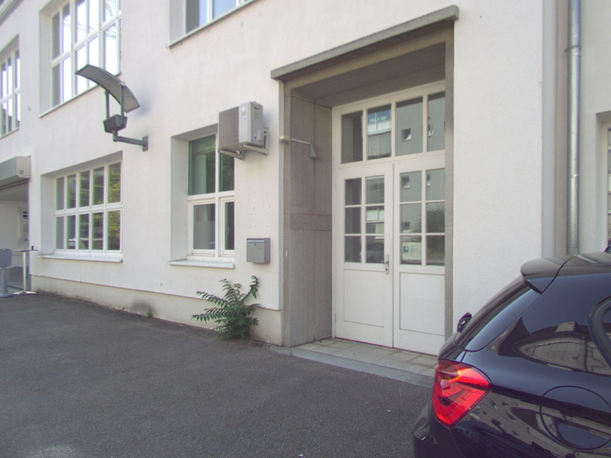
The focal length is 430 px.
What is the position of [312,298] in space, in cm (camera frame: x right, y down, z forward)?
(9, 91, 587)

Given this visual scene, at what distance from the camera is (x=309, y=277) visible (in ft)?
19.2

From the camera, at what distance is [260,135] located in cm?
563

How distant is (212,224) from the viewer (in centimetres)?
805

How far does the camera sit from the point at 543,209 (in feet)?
11.8

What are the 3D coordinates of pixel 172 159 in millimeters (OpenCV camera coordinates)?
(-2270, -1153, 7532)

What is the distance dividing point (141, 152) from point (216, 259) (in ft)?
8.82

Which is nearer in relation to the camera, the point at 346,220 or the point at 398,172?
the point at 398,172

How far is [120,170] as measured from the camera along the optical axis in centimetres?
1006

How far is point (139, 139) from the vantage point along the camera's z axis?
328 inches

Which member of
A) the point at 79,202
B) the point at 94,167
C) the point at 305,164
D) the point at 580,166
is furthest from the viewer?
the point at 79,202

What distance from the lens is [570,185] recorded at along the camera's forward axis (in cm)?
394

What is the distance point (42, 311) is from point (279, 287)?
602 cm

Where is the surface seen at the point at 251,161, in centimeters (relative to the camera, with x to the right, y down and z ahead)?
(-74, -91, 609)

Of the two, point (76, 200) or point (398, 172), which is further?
point (76, 200)

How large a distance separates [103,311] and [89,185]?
5536 mm

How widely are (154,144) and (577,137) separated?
21.5ft

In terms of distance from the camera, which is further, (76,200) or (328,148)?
(76,200)

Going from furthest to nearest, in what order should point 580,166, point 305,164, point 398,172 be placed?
point 305,164
point 398,172
point 580,166

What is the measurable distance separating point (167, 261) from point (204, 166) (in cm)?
180

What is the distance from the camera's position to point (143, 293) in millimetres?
8168

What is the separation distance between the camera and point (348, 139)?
6309 millimetres

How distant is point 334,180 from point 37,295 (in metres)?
9.47
